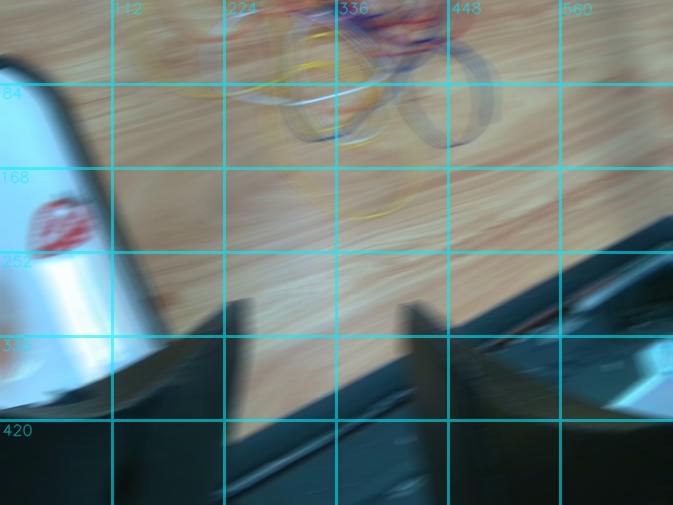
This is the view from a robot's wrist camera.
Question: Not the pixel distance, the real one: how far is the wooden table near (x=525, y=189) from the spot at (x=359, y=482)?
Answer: 0.304 m

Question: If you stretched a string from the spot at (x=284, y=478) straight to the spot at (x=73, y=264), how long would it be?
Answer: 0.216 m

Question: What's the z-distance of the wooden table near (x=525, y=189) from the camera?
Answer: 0.439 m

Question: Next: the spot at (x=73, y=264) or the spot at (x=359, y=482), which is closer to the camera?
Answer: the spot at (x=73, y=264)

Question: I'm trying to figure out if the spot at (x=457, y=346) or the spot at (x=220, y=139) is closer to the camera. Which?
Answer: the spot at (x=457, y=346)

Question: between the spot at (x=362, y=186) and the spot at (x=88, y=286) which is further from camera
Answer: the spot at (x=362, y=186)

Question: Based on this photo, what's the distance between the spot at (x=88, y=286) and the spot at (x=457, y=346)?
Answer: 0.262 m

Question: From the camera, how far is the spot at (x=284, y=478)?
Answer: 0.343 m

